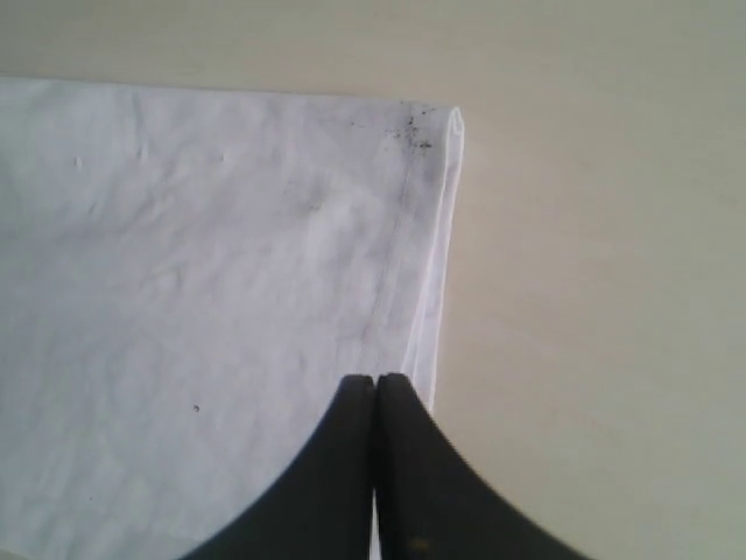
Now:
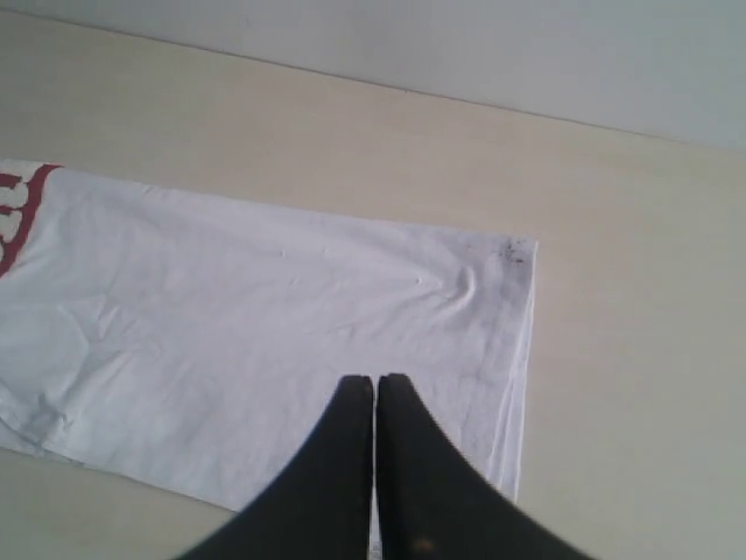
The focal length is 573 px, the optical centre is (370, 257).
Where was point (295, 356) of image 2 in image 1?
[100, 322]
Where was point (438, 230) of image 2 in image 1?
[309, 101]
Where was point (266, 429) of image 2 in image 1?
[62, 435]
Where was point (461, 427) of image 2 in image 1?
hidden
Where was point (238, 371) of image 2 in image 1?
[22, 350]
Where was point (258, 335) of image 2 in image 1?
[47, 293]
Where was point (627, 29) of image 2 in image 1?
out of view
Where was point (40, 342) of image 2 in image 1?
out of view
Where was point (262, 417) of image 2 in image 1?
[57, 416]
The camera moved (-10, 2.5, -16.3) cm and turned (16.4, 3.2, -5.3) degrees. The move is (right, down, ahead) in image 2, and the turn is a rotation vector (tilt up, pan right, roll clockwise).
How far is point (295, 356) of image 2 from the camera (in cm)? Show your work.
Match in image 1: (100, 322)
Lens distortion: small
Corrected for the turn = (100, 322) rotated by (-16.4, -3.2, 5.3) degrees = (25, 473)
Shift in x = 25 - 295 = -270 px
Pixels from centre = 25 - 370 = -345 px
Depth = (focal length * move right - pixels from centre * move ahead) / shift = (573 * (-10) - (-345) * (-16.3)) / (-270) = (-5730 - 5623.5) / (-270) = -11353.5 / (-270) = 42.0 cm
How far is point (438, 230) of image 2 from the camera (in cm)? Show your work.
Match in image 1: (309, 101)
Lens distortion: small
Corrected for the turn = (309, 101) rotated by (-16.4, -3.2, 5.3) degrees = (286, 262)
Shift in x = 286 - 438 = -152 px
Pixels from centre = 286 - 370 = -84 px
Depth = (focal length * move right - pixels from centre * move ahead) / shift = (573 * (-10) - (-84) * (-16.3)) / (-152) = (-5730 - 1369.2) / (-152) = -7099.2 / (-152) = 46.7 cm
